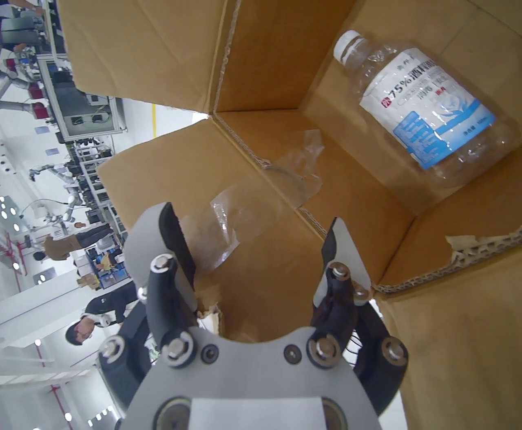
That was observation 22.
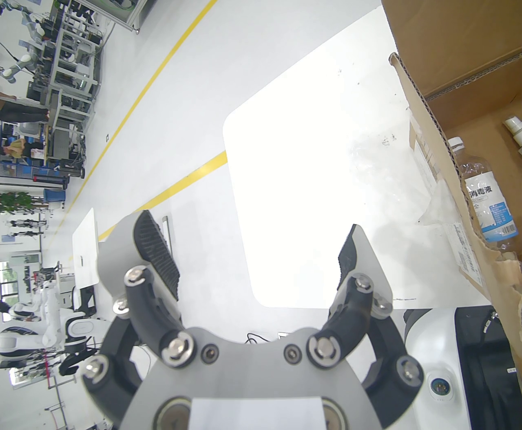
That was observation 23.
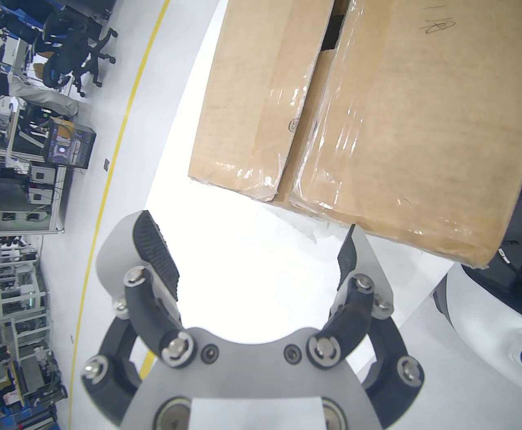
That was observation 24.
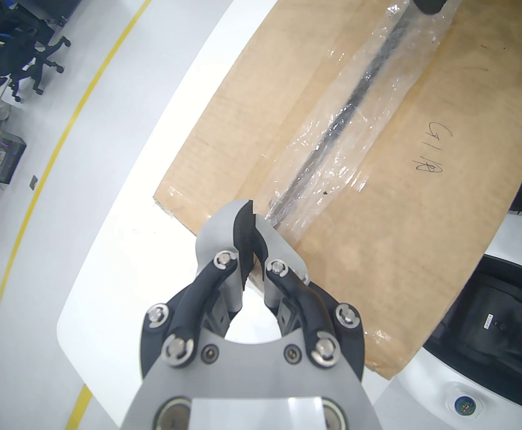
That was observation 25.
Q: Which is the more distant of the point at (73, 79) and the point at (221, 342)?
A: I'd go with the point at (73, 79).
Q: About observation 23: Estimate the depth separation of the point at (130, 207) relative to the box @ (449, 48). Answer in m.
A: 2.229 meters more distance.
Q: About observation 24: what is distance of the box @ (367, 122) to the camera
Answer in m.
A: That's 0.119 meters.
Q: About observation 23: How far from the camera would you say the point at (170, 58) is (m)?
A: About 1.898 meters from the camera.
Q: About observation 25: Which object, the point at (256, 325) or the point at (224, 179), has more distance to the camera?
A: The point at (256, 325) is further away.
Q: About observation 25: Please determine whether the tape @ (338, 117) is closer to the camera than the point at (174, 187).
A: yes
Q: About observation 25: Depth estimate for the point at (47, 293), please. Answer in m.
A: The depth is 1.328 meters.
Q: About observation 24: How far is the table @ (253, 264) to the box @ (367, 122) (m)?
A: About 0.290 meters.
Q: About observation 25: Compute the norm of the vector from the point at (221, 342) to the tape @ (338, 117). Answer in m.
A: roughly 0.158 meters
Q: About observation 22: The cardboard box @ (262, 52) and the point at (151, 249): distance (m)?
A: About 0.199 meters, straight-line.
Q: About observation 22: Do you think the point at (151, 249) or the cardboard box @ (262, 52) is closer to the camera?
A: The point at (151, 249).
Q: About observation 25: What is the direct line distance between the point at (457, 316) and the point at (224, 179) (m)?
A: About 0.744 meters apart.
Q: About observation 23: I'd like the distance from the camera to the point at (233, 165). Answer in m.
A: Estimated at 0.598 meters.
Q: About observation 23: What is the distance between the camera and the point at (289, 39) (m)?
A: It's about 1.143 meters away.
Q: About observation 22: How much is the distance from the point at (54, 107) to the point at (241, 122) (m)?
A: Approximately 3.520 meters.
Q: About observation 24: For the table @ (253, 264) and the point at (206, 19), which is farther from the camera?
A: Probably the point at (206, 19).
